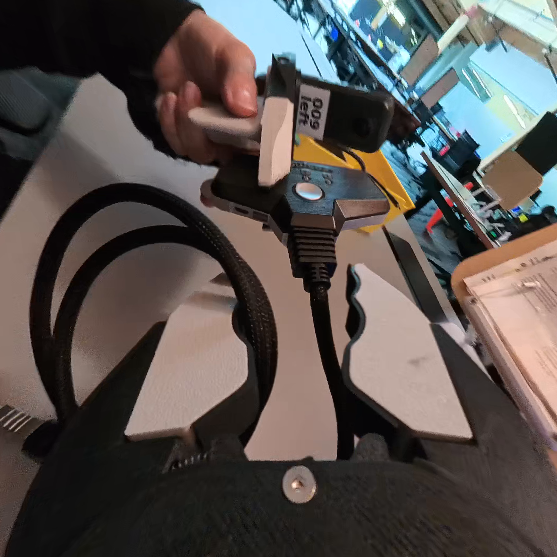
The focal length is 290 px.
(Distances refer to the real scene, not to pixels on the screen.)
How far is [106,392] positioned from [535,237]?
0.579 m

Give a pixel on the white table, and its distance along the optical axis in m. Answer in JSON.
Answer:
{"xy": [1, 313], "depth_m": 0.191}

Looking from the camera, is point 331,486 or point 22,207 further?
point 22,207

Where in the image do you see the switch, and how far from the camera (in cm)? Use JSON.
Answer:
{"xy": [359, 211], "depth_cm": 15.2}

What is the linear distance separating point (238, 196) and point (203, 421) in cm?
11.2

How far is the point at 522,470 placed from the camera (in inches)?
2.01

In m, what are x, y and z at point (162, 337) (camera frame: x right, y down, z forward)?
(-0.034, 0.018, 0.088)

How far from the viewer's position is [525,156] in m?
1.599

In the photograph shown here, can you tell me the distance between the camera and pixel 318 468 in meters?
0.051

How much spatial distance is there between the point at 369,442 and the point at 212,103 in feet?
0.741

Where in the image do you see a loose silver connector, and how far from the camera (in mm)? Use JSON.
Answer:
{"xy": [5, 418], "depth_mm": 163}

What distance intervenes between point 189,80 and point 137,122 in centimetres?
5.0

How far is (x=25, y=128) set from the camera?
32.6cm

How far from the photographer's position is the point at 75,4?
0.695ft

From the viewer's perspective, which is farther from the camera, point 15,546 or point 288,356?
point 288,356

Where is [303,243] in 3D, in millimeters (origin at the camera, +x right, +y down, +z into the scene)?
(12, -16, 132)

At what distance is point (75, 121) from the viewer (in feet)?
1.031

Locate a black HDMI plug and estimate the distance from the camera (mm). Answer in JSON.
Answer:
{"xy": [313, 250], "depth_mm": 130}

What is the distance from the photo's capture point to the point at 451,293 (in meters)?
2.675

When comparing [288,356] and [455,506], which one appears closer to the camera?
[455,506]

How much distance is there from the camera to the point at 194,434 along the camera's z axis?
0.064 m
